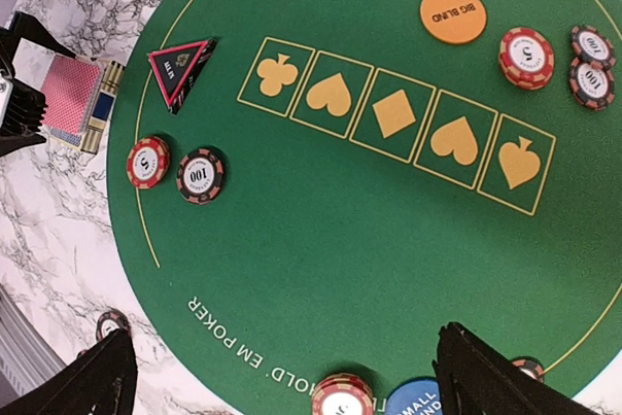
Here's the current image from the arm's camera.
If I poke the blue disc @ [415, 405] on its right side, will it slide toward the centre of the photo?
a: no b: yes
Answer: b
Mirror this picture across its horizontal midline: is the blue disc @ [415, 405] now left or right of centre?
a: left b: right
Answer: b
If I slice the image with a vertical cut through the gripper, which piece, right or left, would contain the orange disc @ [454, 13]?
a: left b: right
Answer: b
